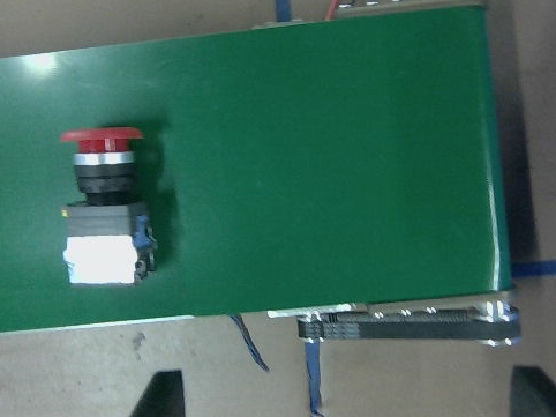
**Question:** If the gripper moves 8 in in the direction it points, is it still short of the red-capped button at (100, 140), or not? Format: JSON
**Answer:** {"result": false}

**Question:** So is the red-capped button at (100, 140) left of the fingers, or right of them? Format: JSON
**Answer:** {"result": "left"}

